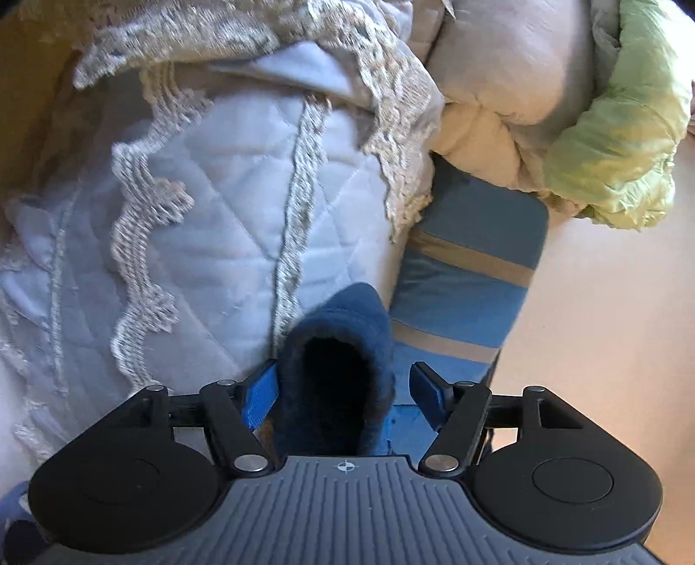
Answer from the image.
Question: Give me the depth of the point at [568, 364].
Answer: 39.7 inches.

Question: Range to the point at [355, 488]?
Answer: 2.2 inches.

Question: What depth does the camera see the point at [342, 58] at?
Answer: 5.0 inches.

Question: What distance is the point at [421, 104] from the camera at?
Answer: 7.5 inches.

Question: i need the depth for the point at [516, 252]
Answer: 25.4 inches.

